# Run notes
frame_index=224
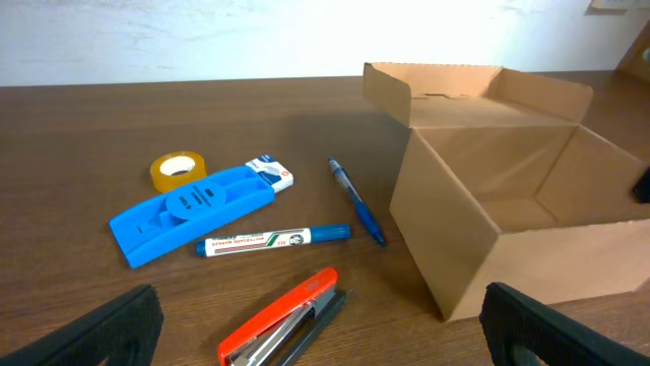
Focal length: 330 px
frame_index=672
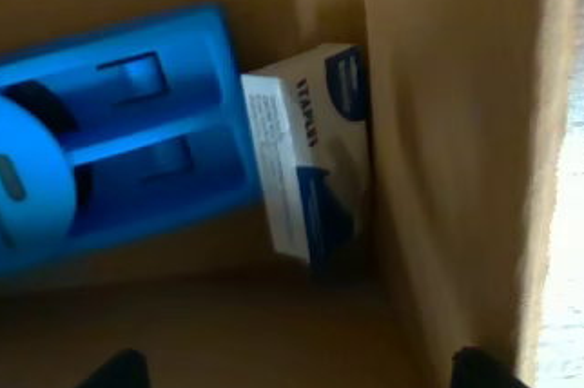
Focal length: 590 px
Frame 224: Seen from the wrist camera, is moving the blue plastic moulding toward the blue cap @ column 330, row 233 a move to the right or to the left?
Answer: right
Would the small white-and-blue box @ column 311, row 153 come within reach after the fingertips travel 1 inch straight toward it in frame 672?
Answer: no
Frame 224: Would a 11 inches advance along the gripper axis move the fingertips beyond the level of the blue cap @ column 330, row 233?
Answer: yes
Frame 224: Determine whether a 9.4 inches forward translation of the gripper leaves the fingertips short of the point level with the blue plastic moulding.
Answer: no
